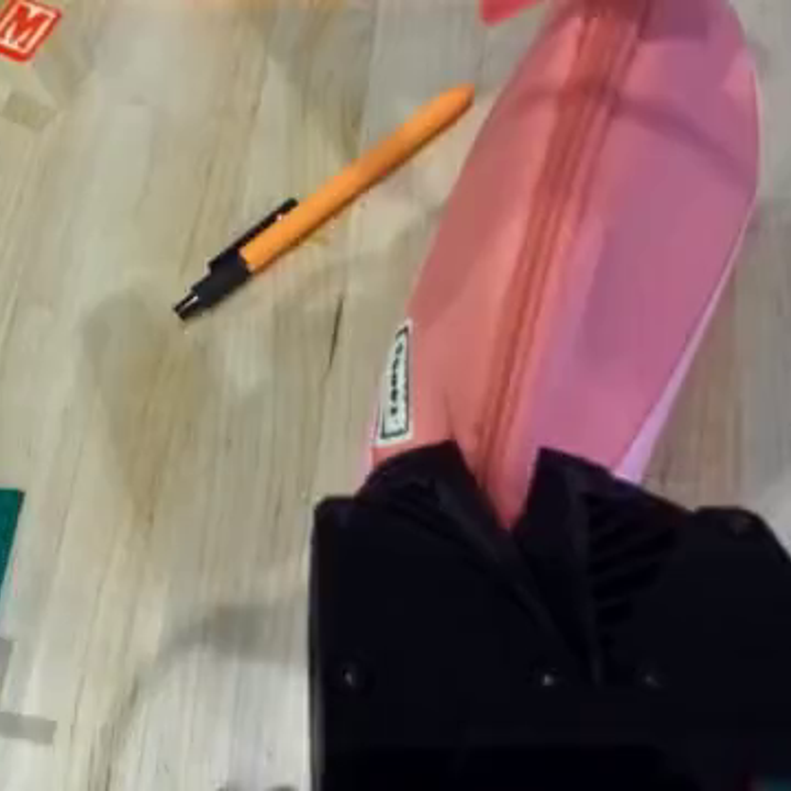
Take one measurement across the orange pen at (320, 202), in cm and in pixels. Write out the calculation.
Physical size ≈ 14.5 cm
Endpoints: (174, 312), (473, 88)
Size in pixels = √((473 − 174)² + (312 − 88)²) = 374 px
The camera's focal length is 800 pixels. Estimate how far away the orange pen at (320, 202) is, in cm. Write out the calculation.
Depth = focal length × physical size / size in pixels = 800 × 14.5 / 374 = 31.0 cm
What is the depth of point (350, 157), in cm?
32.0
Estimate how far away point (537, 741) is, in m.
0.099
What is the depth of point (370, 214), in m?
0.309
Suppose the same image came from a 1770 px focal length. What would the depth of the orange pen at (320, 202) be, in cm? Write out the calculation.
Depth = focal length × physical size / size in pixels = 1770 × 14.5 / 374 = 68.6 cm
